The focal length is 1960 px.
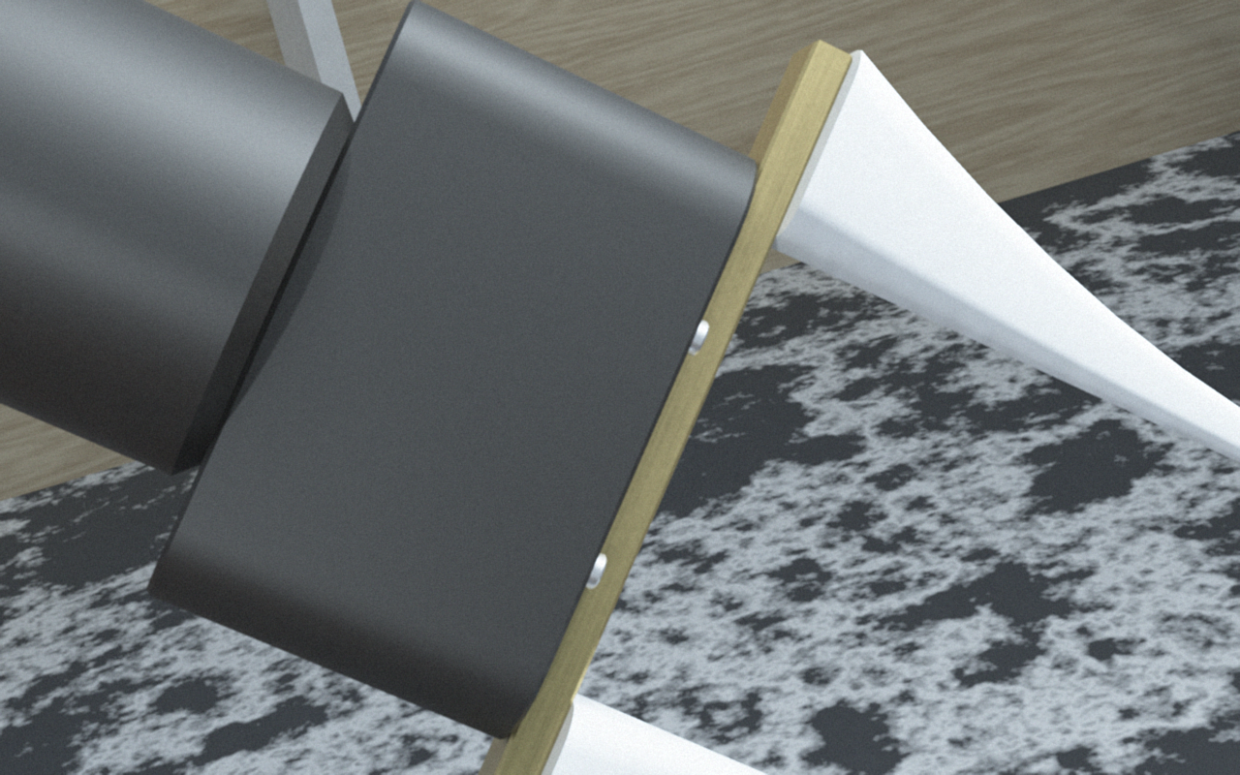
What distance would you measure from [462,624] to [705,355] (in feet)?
0.161

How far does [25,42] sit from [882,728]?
1.791 meters

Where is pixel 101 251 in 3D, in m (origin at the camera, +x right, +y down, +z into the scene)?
(-0.061, -0.016, 0.231)

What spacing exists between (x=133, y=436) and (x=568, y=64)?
313.4 centimetres

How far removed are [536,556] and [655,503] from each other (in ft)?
0.063

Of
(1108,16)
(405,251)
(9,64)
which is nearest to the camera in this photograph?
(9,64)

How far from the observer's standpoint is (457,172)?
9.96 inches

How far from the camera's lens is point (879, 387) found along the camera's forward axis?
9.306 ft

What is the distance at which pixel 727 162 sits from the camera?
10.36 inches

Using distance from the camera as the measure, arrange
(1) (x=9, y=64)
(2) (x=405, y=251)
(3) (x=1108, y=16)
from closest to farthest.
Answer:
1. (1) (x=9, y=64)
2. (2) (x=405, y=251)
3. (3) (x=1108, y=16)

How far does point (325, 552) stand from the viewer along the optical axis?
25.1cm

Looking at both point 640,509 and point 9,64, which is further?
point 640,509

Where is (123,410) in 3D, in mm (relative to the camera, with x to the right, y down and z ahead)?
(-61, 3, 241)

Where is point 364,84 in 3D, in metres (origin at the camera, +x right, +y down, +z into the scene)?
(-0.426, -0.505, 3.263)

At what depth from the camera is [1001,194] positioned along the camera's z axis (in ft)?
11.717

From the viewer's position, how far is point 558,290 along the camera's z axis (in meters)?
0.256

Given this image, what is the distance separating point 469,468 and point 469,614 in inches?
0.75

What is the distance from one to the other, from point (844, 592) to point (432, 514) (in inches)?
79.88

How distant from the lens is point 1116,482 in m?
2.351

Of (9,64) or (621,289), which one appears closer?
(9,64)

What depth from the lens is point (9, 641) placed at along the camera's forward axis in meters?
2.715

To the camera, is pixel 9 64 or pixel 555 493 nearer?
pixel 9 64

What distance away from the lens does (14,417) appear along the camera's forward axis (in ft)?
10.778
